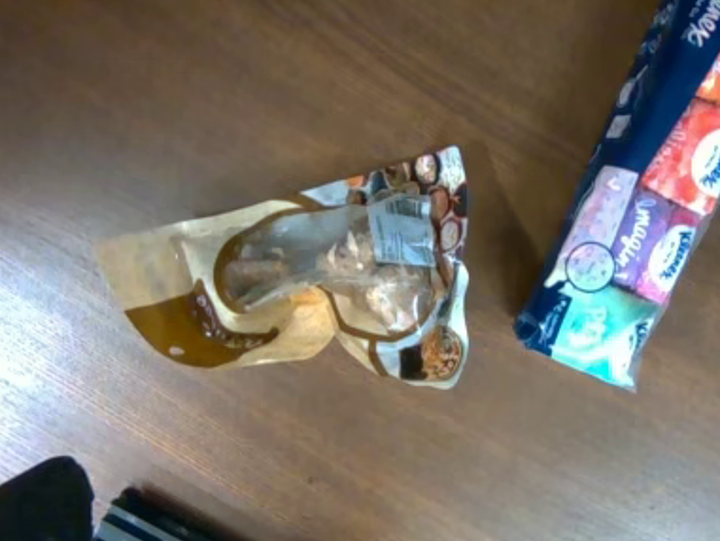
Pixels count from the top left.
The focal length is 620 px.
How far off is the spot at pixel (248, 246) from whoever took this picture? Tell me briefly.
Close to 38.7 cm.
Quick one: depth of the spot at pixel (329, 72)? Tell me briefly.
38.4 cm or so.
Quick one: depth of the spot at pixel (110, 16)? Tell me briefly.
Somewhere near 40.2 cm.
